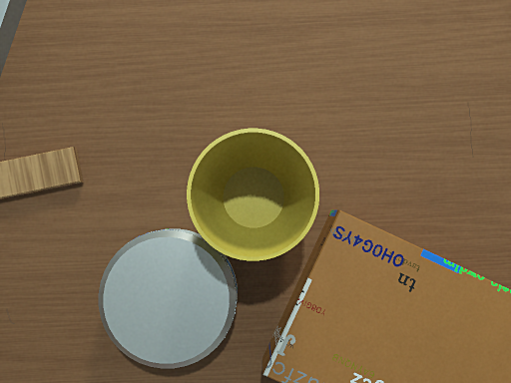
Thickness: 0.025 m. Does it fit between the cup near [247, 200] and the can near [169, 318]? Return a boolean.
False
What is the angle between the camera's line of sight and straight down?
2°
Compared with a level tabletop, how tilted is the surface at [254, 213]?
0°
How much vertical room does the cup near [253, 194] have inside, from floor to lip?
0.086 m
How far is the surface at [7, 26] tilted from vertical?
0°
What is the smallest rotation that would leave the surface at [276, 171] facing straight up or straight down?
76°
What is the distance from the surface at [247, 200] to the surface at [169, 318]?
0.091 m
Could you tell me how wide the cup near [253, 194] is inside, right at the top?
0.065 m
